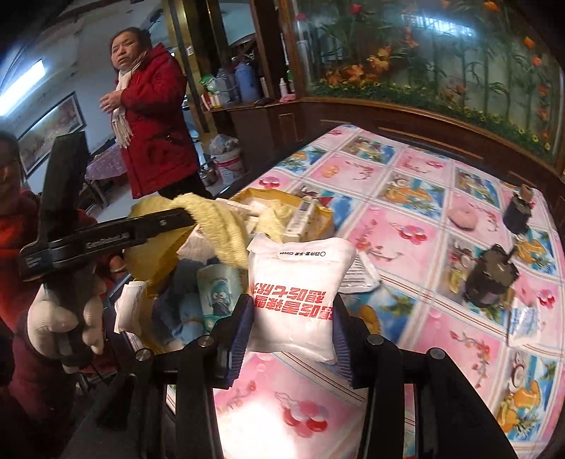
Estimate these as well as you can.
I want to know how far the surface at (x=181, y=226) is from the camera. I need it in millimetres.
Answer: 179 mm.
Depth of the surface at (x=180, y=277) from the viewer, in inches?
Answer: I'd estimate 9.8 in.
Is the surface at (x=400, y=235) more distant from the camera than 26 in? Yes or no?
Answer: no
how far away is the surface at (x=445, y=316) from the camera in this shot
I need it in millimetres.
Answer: 199 mm or so.
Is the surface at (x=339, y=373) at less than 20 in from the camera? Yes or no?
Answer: yes
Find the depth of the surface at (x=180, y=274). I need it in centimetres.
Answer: Depth: 25.1 cm.
